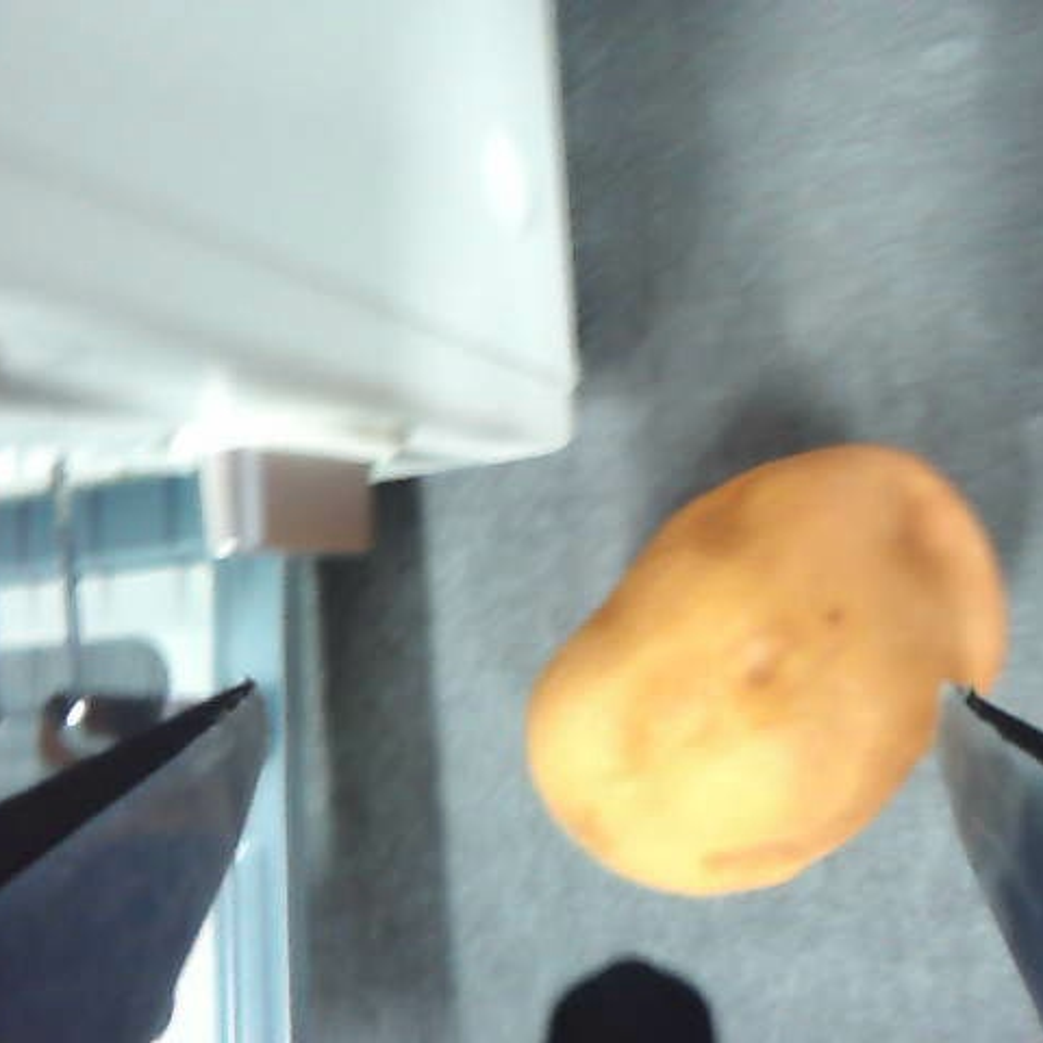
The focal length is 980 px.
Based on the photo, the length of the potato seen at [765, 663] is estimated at four inches.
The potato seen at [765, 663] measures two inches across.
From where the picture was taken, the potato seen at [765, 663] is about six inches away.
